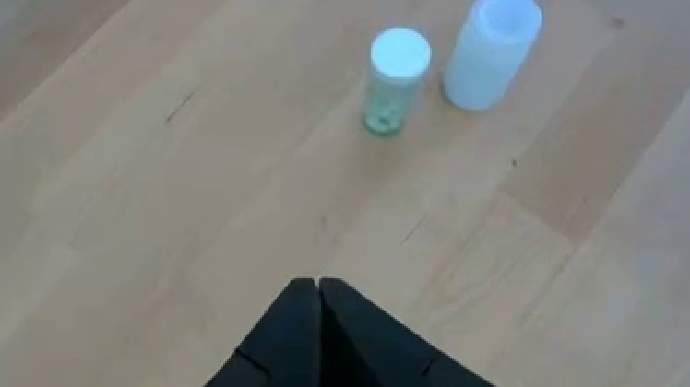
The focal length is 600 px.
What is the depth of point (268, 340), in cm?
7.9
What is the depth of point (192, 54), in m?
0.347
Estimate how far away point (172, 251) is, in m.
0.308
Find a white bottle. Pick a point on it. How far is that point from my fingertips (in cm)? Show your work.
Where the fingertips would meet: at (313, 312), depth ≈ 11.0 cm
White bottle: at (500, 30), depth ≈ 27.1 cm
Ahead = object depth - fingertip depth = 27.1 - 11.0 = 16.1 cm
Right of the fingertips ≈ 10.1 cm
Down from the fingertips ≈ -10.0 cm
Straight-line distance = √(ahead² + right² + down²) = √(16.1² + 10.1² + (-10.0)²) = 21.5 cm
